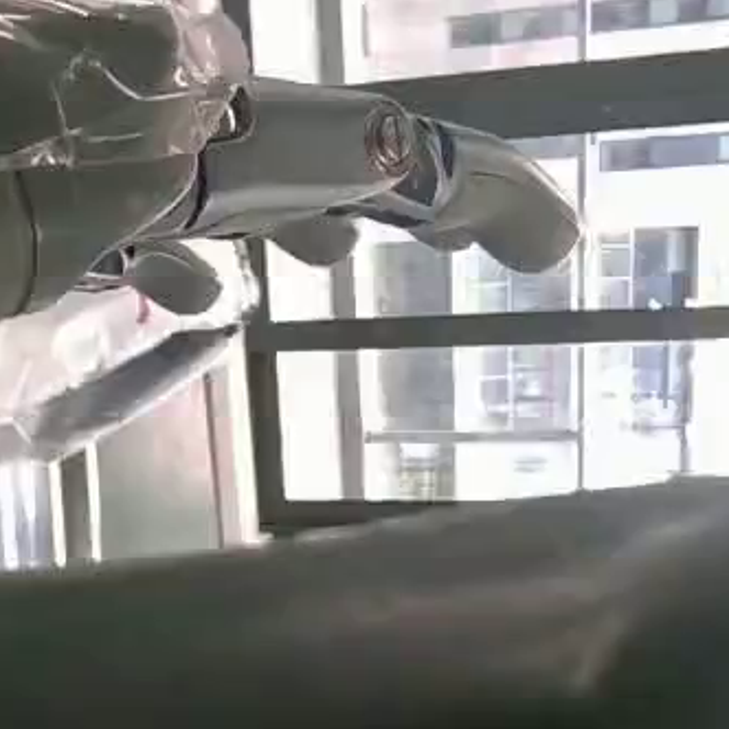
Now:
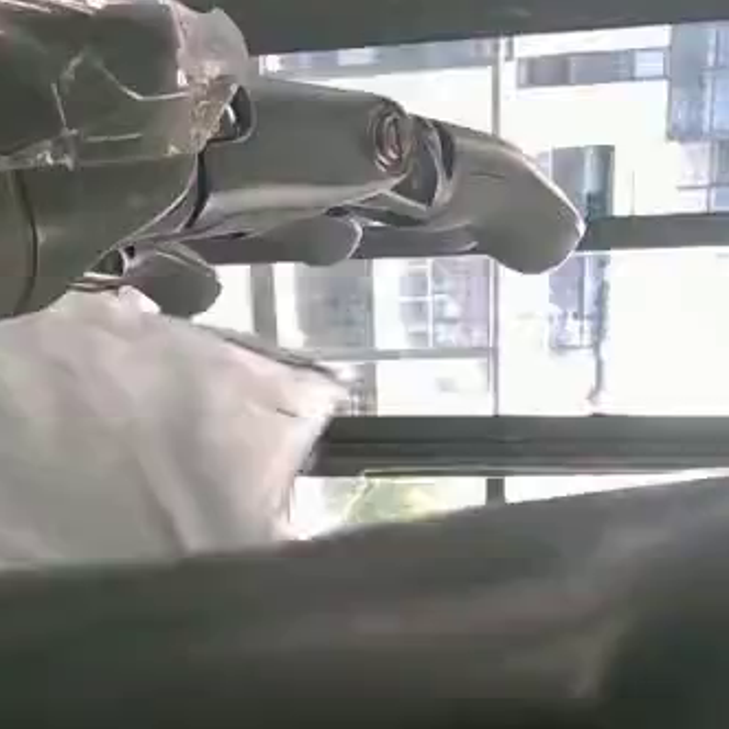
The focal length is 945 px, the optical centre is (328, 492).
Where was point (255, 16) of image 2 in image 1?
hidden
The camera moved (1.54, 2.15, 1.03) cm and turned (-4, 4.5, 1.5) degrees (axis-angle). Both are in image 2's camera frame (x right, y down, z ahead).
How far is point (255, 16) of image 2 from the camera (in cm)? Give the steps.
Same point in image 1: hidden, so can't triangulate
Depth ≈ 179.3 cm
